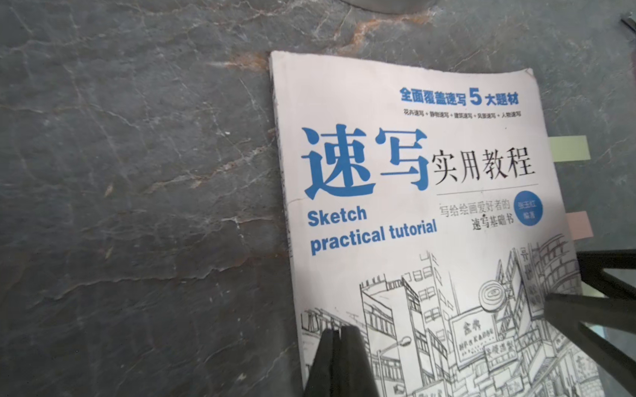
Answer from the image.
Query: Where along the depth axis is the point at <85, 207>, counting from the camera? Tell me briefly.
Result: From the viewpoint of this photo, the point at <85, 207> is 11.1 cm away.
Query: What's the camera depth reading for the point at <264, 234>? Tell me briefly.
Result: The distance between the lens and the point at <264, 234> is 12.8 cm.
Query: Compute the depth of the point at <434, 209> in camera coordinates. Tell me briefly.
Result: The estimated depth of the point at <434, 209> from the camera is 14.4 cm.
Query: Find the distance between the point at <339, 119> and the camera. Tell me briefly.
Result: Measured from the camera, the point at <339, 119> is 13.9 cm away.
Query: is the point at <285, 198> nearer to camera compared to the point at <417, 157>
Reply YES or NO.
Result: YES
